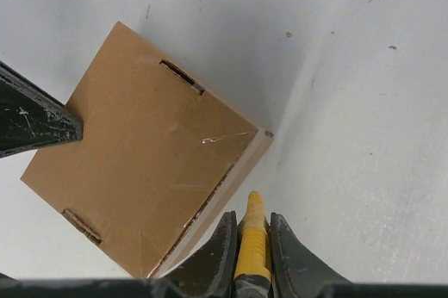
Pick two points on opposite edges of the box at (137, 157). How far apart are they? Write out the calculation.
Actual size: about 11.2 cm
Endpoints: (82, 231), (196, 80)
Size in the image = sqrt((196 - 82)^2 + (231 - 80)^2) = 189 px
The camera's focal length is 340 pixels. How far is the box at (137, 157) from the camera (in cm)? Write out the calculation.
Distance = focal length * actual size / size in the image = 340 * 11.2 / 189 = 20.1 cm
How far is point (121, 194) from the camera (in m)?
0.192
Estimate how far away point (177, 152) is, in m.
0.184
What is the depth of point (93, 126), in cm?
19.3
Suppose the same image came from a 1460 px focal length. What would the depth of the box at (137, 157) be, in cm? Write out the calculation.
Distance = focal length * actual size / size in the image = 1460 * 11.2 / 189 = 86.5 cm
